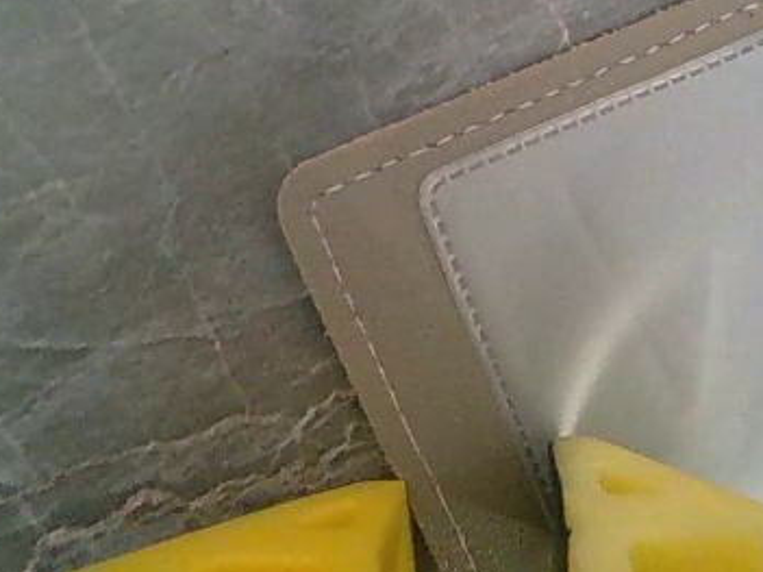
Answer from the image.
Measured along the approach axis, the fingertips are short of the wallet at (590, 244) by one centimetre.
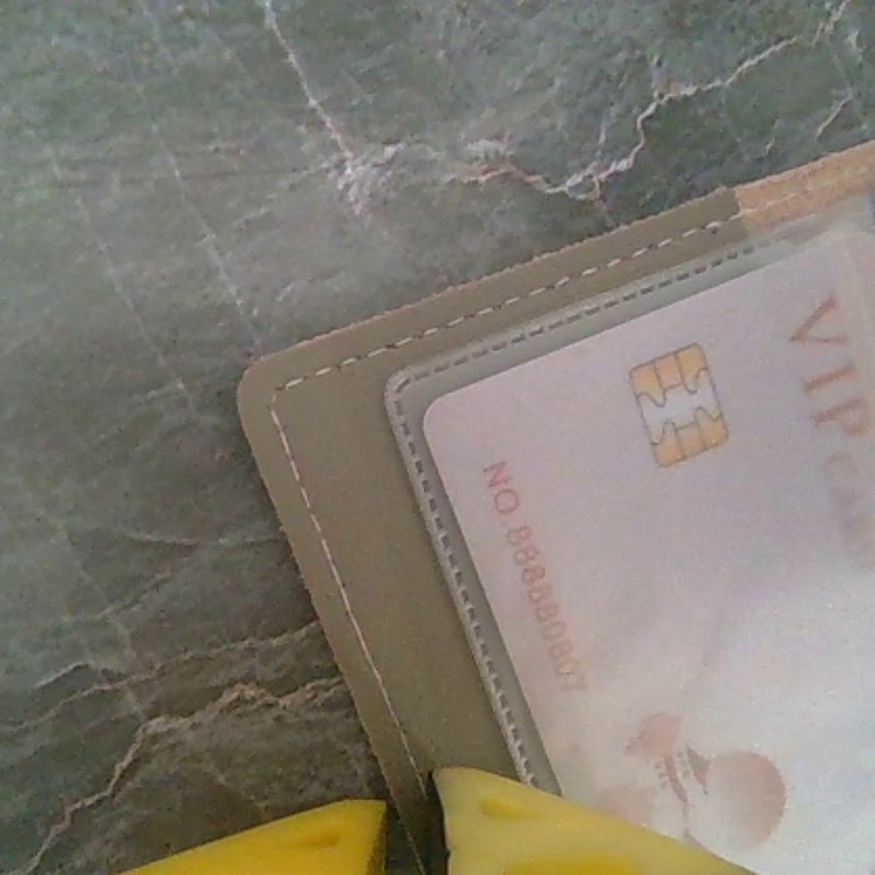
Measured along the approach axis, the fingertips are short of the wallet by one centimetre.
